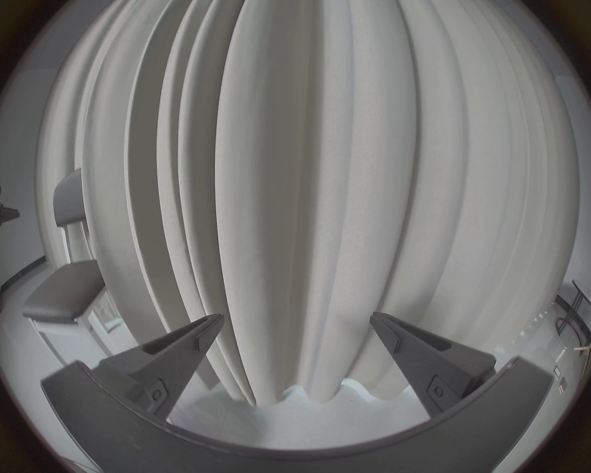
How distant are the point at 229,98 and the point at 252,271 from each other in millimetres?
211

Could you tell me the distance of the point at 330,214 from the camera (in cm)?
23.1

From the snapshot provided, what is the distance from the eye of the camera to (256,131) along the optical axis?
0.16 metres

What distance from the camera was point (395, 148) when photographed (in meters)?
0.17

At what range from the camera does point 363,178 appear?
184 millimetres

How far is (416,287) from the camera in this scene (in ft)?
0.88

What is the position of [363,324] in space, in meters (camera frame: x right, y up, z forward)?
(0.132, -0.168, 0.270)

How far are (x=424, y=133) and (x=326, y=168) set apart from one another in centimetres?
18.9

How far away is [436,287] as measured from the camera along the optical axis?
240 millimetres

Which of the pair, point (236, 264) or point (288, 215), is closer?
point (236, 264)

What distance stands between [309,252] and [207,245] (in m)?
0.16

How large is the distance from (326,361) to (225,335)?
0.24 m

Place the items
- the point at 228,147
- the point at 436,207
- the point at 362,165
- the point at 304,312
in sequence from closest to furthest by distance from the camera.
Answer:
the point at 228,147
the point at 362,165
the point at 436,207
the point at 304,312

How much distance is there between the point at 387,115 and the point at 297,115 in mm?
119

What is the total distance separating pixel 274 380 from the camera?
32.8cm

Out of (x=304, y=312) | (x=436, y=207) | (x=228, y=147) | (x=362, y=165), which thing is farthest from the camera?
(x=304, y=312)

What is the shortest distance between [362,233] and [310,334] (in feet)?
0.89

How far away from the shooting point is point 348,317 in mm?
261

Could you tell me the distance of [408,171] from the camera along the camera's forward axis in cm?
17.3

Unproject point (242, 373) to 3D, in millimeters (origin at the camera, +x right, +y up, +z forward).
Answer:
(-126, -322, 297)

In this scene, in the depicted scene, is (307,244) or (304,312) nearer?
(307,244)

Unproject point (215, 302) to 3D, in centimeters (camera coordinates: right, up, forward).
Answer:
(-12.3, -10.0, 21.9)
